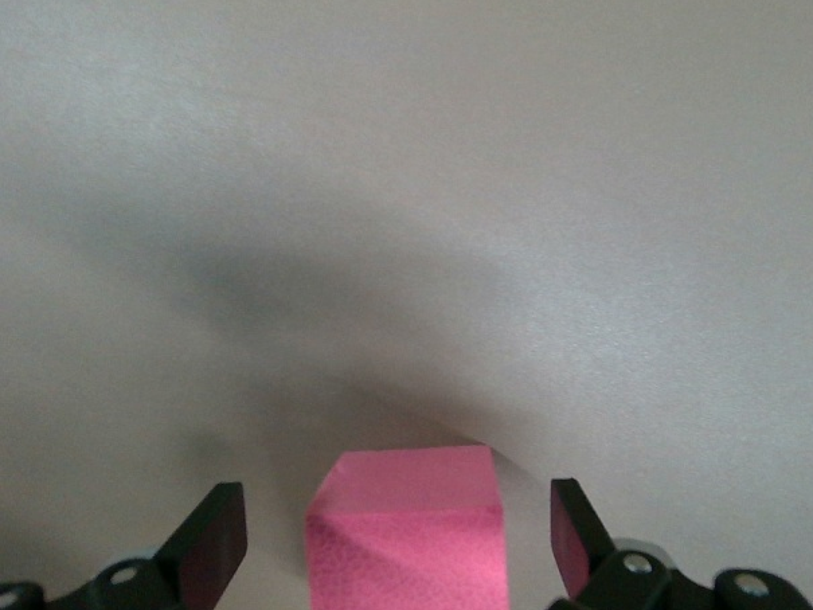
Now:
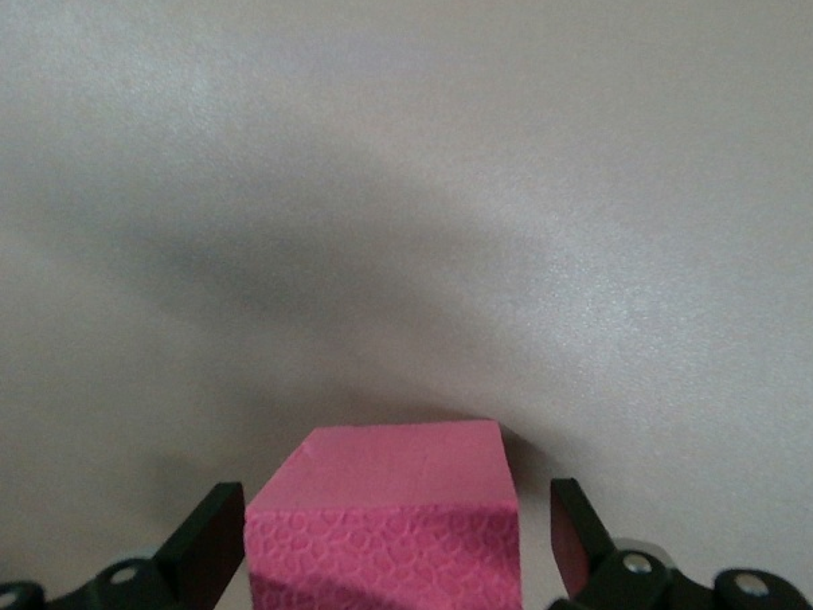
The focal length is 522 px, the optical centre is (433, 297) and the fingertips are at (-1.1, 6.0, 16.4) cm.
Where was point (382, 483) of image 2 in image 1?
[403, 494]
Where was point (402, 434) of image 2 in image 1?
[415, 457]
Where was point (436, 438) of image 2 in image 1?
[441, 460]
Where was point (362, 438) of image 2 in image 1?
[384, 460]
